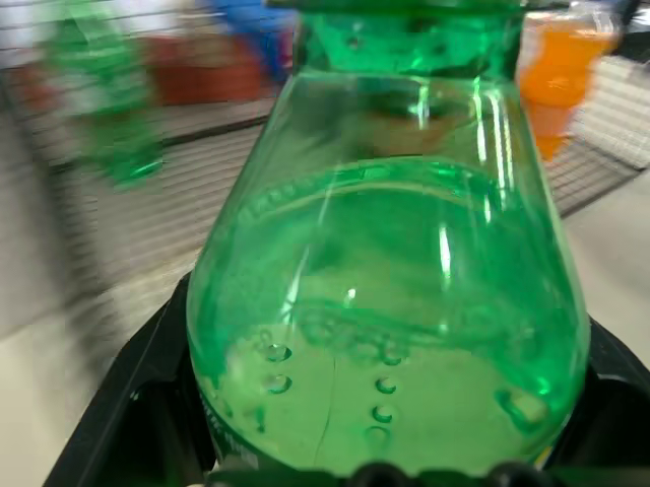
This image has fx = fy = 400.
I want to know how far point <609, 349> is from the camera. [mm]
70 mm.
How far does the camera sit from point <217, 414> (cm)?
6.0 cm.
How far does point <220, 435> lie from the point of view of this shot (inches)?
2.4 in.
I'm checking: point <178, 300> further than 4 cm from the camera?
Yes.
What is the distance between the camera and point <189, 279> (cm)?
7.6 cm.
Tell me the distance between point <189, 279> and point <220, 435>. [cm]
2.9 cm.
